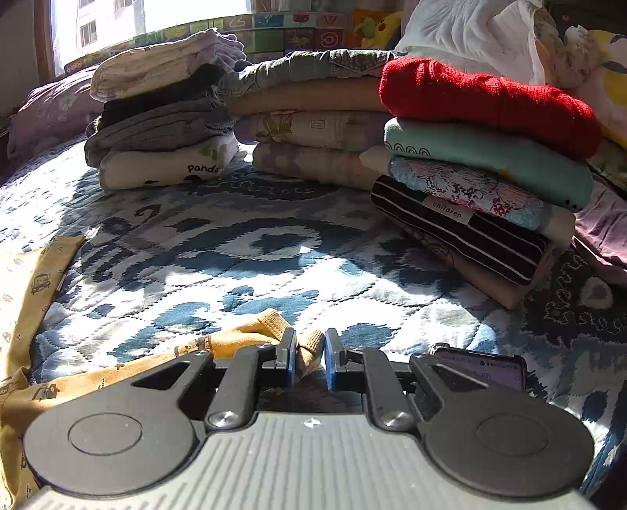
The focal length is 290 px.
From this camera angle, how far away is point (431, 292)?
0.693ft

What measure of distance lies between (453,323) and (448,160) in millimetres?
128

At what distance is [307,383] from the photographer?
0.527 ft

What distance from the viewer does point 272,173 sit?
1.215 ft

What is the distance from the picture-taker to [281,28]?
121.6 centimetres

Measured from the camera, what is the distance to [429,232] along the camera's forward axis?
0.781 feet

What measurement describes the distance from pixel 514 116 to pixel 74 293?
1.346 ft

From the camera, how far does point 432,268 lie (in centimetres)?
23.3

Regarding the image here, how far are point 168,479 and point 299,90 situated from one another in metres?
0.356

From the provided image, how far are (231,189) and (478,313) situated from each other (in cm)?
30.2

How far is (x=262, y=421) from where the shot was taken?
5.7 cm

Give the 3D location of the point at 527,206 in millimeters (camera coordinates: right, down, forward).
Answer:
(154, -41, 162)

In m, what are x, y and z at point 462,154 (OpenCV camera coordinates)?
(0.118, -0.086, 0.193)

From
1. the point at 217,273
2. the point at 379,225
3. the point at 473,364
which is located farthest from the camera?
the point at 379,225

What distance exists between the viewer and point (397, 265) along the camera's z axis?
0.236 metres

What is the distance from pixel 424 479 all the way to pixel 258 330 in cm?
13.8

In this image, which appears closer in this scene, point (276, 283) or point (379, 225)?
point (276, 283)

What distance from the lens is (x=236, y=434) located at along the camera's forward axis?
0.172ft

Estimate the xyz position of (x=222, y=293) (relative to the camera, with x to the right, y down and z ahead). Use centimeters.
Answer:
(-6.7, 2.2, 21.6)

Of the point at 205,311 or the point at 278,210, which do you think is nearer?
the point at 205,311

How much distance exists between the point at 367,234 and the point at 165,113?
32.3 cm

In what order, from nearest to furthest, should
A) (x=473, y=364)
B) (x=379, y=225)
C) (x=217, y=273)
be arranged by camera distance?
(x=473, y=364), (x=217, y=273), (x=379, y=225)

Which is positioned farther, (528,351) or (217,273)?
(217,273)
